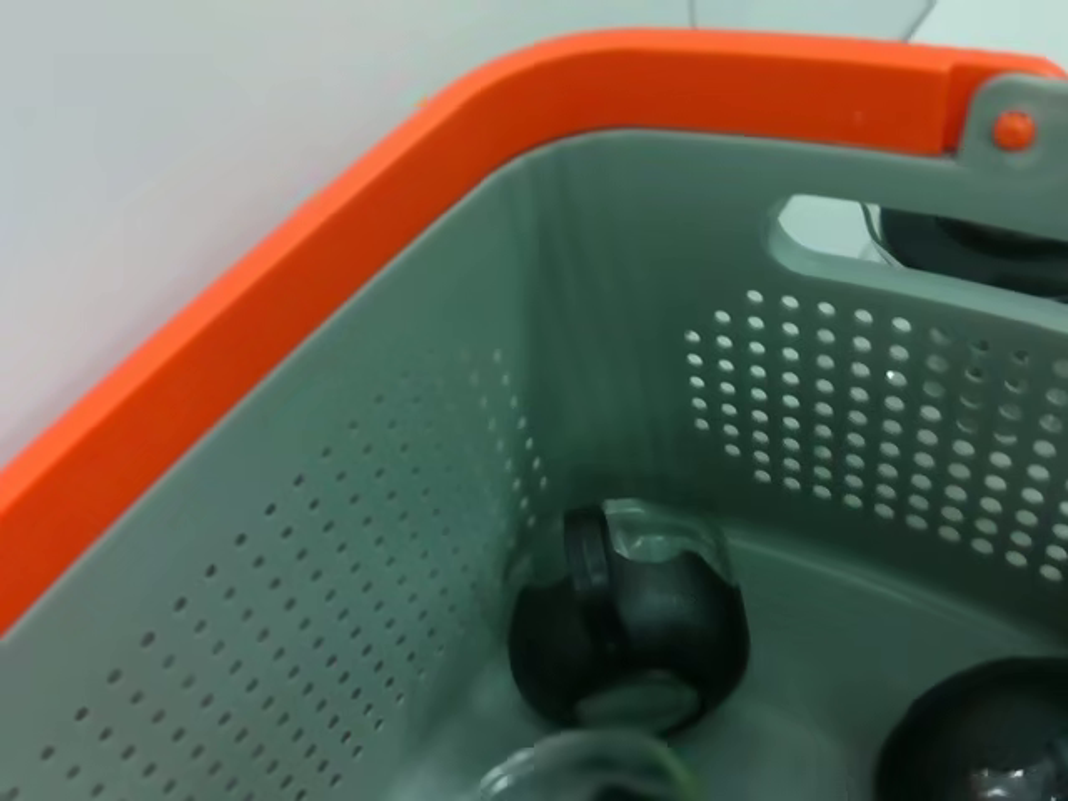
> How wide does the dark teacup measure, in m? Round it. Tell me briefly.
In reality, the dark teacup is 0.07 meters wide.
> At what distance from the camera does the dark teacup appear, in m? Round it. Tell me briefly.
The range from the camera to the dark teacup is 0.30 meters.
